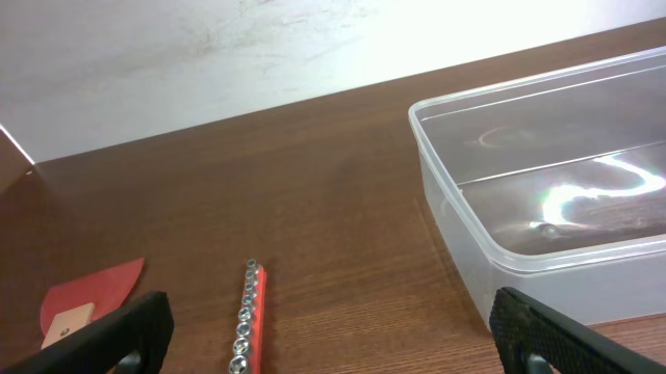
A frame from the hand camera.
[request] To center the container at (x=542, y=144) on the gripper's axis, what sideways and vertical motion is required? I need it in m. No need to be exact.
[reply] right: 0.20, down: 0.03
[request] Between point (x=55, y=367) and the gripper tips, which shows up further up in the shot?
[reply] the gripper tips
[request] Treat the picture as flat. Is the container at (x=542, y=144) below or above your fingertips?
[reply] above
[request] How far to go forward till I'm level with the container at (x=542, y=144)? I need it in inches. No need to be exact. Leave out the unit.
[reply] 9
